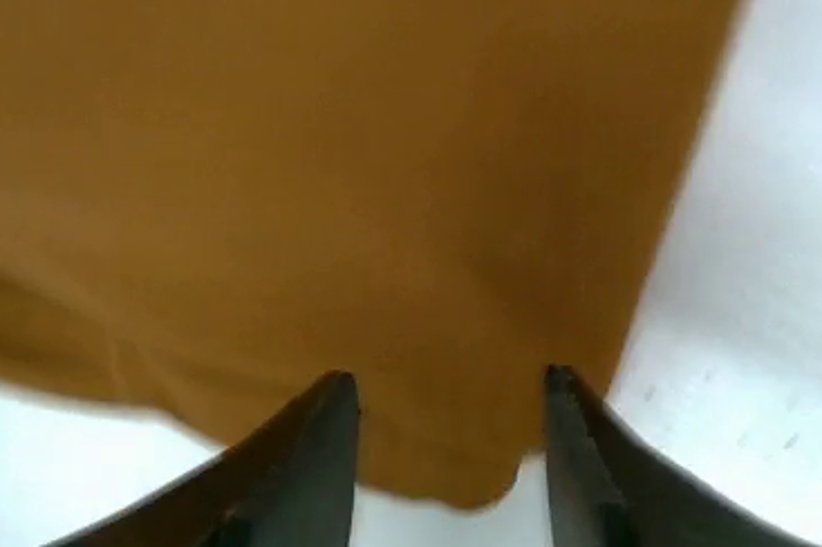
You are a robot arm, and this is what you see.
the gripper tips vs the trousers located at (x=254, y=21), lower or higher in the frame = Lower.
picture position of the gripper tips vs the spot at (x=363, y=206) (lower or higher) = Lower.
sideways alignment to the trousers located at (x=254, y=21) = Left by 4.5 cm.
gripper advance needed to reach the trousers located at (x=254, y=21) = 8.9 cm.
